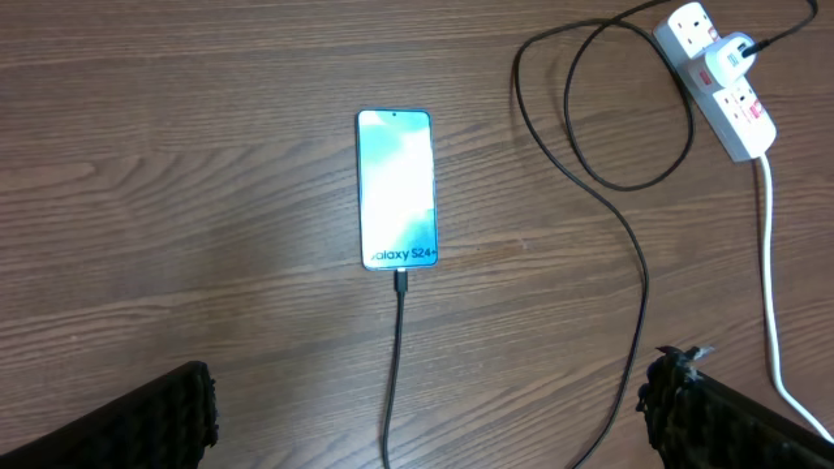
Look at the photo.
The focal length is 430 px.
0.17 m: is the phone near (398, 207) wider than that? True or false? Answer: false
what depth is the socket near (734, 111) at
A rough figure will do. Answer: 0.51 m
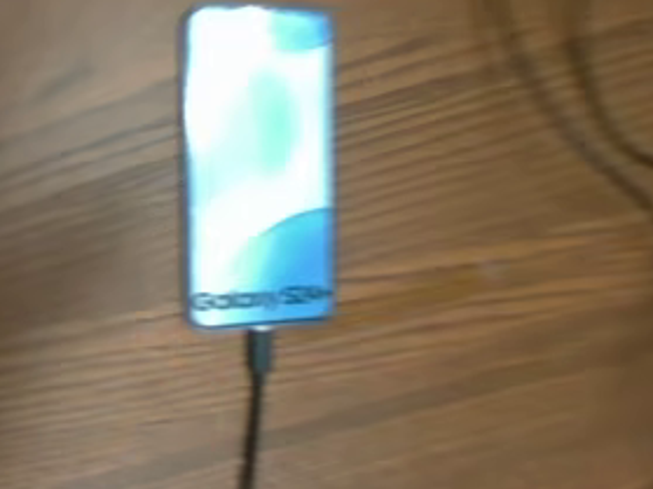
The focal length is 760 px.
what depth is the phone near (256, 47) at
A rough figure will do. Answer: 0.38 m
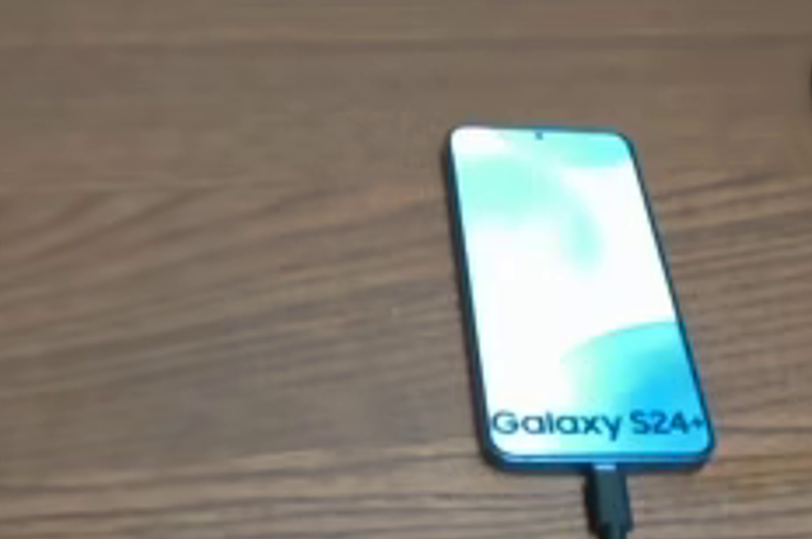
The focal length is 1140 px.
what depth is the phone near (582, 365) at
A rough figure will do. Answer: 0.38 m
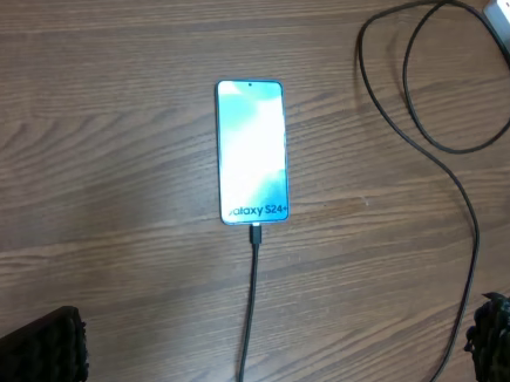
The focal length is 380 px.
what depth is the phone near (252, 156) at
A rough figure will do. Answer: 0.42 m
